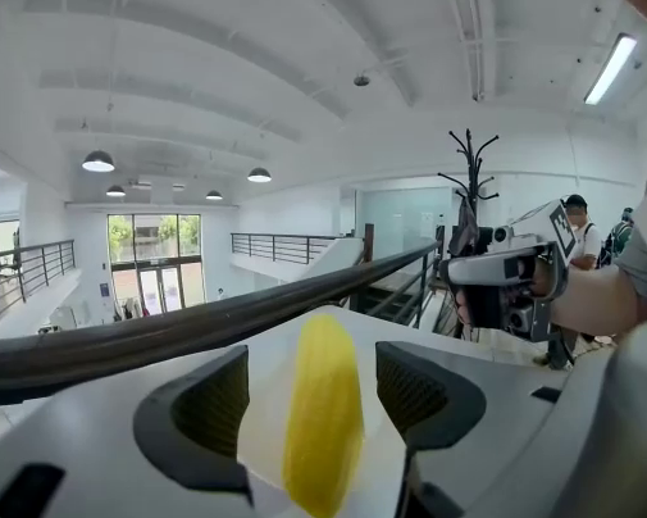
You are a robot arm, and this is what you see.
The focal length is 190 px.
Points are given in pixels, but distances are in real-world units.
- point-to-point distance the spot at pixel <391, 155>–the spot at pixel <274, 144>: 3.0 metres
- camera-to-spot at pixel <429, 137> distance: 3.0 metres
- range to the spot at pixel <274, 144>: 4.6 metres
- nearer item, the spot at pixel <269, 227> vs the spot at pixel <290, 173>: the spot at pixel <290, 173>
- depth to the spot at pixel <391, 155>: 3.5 metres
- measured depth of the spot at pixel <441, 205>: 4.4 metres
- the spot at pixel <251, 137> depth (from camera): 4.1 metres
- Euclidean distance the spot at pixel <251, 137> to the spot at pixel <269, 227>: 2.7 metres
